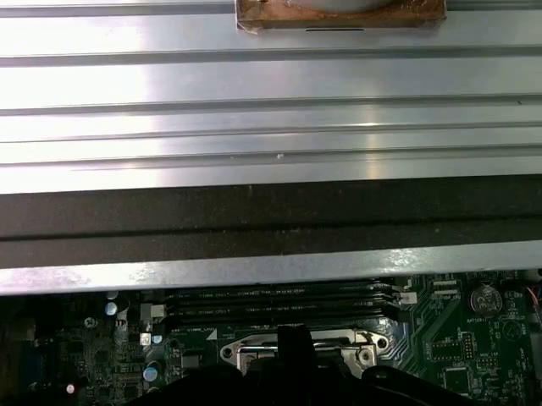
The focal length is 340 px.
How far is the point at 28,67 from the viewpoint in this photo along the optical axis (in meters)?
0.240

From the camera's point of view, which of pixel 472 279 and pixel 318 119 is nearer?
pixel 472 279

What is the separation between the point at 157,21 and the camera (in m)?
0.249

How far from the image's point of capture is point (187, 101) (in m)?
0.243

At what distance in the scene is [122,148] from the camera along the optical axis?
0.779 ft

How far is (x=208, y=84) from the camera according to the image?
0.245 meters

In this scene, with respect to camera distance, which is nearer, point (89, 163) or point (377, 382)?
point (377, 382)

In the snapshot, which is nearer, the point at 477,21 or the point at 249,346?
the point at 249,346

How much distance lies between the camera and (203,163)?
240 millimetres

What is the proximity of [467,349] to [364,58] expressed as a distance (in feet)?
0.699

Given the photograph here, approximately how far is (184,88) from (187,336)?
171mm

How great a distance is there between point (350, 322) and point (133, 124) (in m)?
0.199

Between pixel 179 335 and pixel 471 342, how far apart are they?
0.181m

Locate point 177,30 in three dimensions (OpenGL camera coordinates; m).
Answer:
(-0.069, 0.132, -0.249)

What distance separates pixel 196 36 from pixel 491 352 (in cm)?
29.4

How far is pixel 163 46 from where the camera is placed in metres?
0.247

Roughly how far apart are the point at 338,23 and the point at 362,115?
73mm

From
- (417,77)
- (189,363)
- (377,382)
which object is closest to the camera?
(377,382)

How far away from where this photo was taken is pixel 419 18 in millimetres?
248

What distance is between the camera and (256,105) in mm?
245

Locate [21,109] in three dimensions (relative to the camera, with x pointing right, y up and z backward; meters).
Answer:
(-0.177, 0.070, -0.236)

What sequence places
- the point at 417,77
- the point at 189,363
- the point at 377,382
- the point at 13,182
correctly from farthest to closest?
the point at 417,77, the point at 13,182, the point at 189,363, the point at 377,382

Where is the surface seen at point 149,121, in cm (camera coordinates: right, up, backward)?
(-8.7, 6.2, -24.0)
